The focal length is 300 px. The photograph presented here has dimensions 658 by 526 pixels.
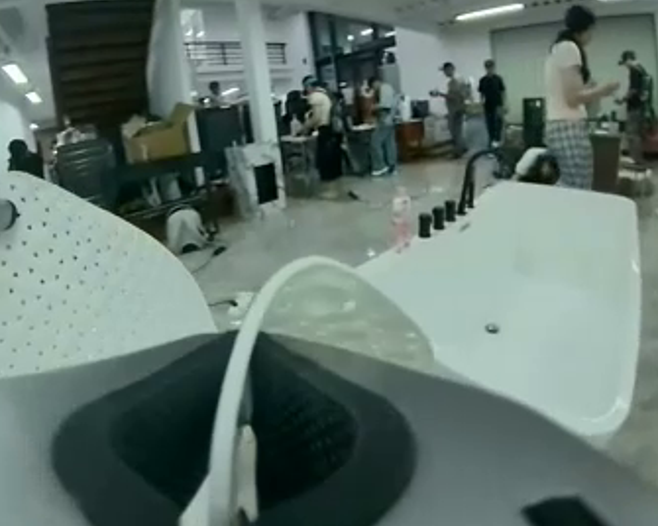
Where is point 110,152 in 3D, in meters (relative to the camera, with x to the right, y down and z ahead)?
(-2.261, -1.085, 2.377)

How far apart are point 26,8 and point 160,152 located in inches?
85.84

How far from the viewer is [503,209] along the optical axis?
138.5cm

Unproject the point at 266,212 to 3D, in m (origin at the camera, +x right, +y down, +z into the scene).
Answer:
(-0.688, -0.545, 3.210)

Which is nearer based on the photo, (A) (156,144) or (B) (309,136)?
(A) (156,144)

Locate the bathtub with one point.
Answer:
[541, 269]

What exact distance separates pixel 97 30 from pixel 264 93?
2.31 m

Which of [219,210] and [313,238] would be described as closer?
[313,238]

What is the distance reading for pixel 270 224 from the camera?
9.980 ft

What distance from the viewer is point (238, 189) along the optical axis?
10.267 feet

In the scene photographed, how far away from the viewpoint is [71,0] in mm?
1411

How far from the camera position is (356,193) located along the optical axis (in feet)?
12.77

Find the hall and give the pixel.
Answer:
[578,106]

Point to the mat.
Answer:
(230, 468)

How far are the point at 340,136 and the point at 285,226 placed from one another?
128.6 centimetres

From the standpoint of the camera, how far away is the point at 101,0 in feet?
5.67

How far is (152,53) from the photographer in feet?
9.40

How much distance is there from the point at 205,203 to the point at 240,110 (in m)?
1.43

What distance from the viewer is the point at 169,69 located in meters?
2.71

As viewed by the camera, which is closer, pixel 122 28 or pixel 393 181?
pixel 122 28
